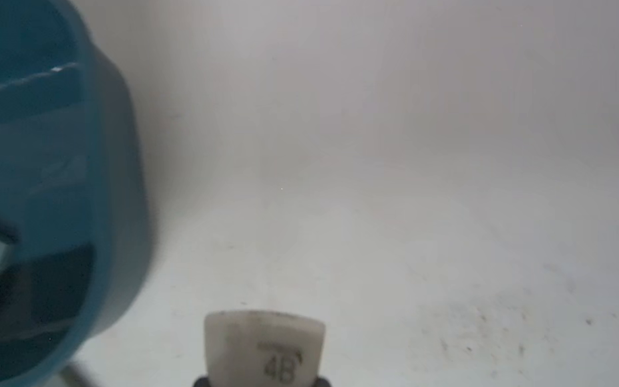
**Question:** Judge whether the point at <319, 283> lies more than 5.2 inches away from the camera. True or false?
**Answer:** true

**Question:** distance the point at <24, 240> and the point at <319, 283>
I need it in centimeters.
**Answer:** About 16.0 centimeters apart.

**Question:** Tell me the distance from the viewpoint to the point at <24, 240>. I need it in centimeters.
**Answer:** About 23.2 centimeters from the camera.

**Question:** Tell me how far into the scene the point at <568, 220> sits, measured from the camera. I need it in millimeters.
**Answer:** That's 216 millimeters.

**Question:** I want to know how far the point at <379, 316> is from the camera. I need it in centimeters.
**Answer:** The depth is 21.8 centimeters.

